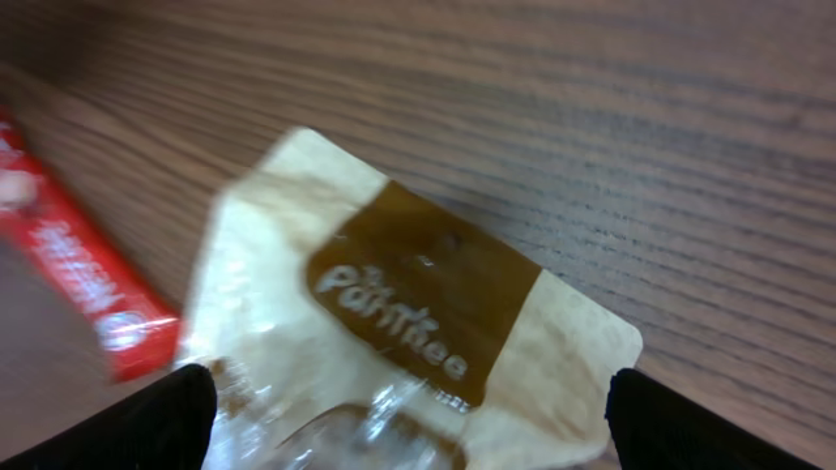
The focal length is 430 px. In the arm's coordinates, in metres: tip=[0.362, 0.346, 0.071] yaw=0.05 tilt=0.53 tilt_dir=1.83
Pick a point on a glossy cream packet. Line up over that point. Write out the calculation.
Glossy cream packet: at (453, 320)
Spot straight below the gripper: (431, 351)
Gap right in the picture ≈ 0.007 m
Gap up in the picture ≈ 0.010 m
Picture right, in the arm's axes = (cos(yaw), sin(yaw)) = (cos(0.05), sin(0.05)) = (0.999, 0.050)
Picture up, in the arm's axes = (-sin(yaw), cos(yaw)) = (-0.050, 0.999)
Move = gap right · picture right + gap up · picture up = 0.007 · (0.999, 0.050) + 0.010 · (-0.050, 0.999) = (0.006, 0.010) m
Target = tip + move = (0.362, 0.346) + (0.006, 0.010) = (0.368, 0.356) m
Length of the move = √(0.006² + 0.010²) = 0.012 m
Lined up before the move (within 0.02 m)? 0.012 < 0.02, so yes
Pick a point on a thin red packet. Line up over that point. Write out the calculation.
Thin red packet: at (50, 230)
Spot straight below the gripper: (431, 351)
Gap right in the picture ≈ -0.163 m
Gap up in the picture ≈ 0.042 m
Picture right, in the arm's axes = (cos(yaw), sin(yaw)) = (cos(0.05), sin(0.05)) = (0.999, 0.050)
Picture up, in the arm's axes = (-sin(yaw), cos(yaw)) = (-0.050, 0.999)
Move = gap right · picture right + gap up · picture up = -0.163 · (0.999, 0.050) + 0.042 · (-0.050, 0.999) = (-0.165, 0.034) m
Target = tip + move = (0.362, 0.346) + (-0.165, 0.034) = (0.197, 0.380) m
Length of the move = √((-0.165)² + 0.034²) = 0.168 m
Lined up before the move (within 0.02 m)? 0.168 ≥ 0.02, so no
